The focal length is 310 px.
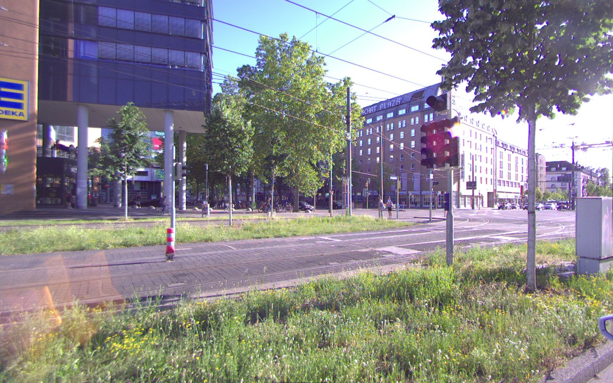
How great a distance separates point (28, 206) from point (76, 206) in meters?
3.41

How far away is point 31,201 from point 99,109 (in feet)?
36.2

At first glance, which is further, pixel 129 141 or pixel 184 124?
pixel 184 124

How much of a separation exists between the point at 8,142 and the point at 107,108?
8.91 meters

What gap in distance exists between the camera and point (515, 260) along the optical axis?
277 inches

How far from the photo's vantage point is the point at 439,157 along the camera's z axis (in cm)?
728

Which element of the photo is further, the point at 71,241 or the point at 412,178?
the point at 412,178

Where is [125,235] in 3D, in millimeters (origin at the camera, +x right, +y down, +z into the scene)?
(-6258, 1357, 10759)

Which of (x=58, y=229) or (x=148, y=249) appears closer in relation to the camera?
(x=148, y=249)

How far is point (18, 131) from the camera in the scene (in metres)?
24.8

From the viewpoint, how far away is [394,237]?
12.9 metres

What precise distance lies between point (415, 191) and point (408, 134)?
1417 centimetres

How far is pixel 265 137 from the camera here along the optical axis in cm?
3194

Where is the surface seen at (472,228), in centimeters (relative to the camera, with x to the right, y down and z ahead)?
(902, 181, 1727)

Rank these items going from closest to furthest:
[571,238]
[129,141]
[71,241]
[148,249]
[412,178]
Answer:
[571,238] < [148,249] < [71,241] < [129,141] < [412,178]

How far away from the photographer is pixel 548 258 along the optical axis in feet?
25.9

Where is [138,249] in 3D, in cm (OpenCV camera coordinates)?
(-523, 165, 966)

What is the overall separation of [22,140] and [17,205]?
4981 mm

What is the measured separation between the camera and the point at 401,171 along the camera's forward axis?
75205 mm

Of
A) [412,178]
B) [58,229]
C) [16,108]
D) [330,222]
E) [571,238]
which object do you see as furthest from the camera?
[412,178]

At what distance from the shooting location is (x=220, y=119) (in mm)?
16121

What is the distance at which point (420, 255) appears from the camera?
8771 millimetres

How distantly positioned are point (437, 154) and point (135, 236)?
997cm
